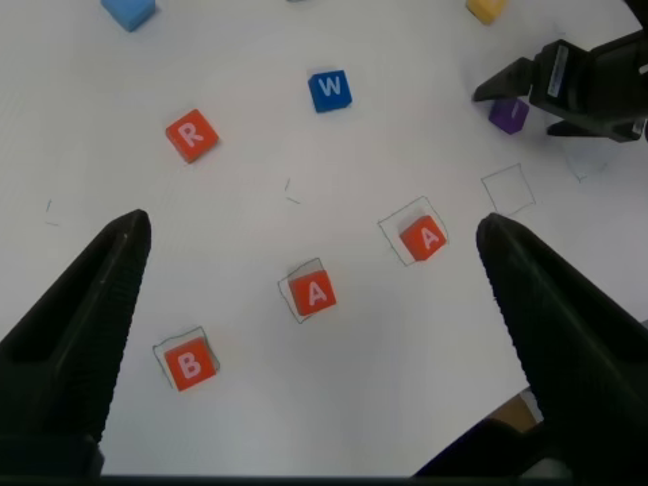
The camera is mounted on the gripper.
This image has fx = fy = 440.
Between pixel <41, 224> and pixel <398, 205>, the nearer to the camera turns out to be pixel <41, 224>.
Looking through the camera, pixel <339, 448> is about 36 centimetres away.
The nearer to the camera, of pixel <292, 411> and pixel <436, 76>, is pixel <292, 411>.
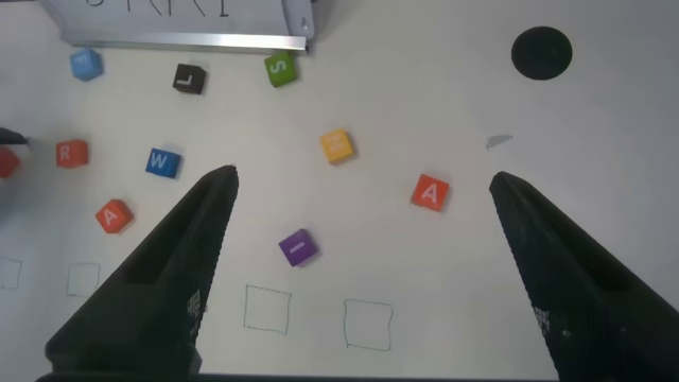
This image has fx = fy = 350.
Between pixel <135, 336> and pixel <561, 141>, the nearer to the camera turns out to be pixel <135, 336>.
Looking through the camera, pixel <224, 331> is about 38 centimetres away.
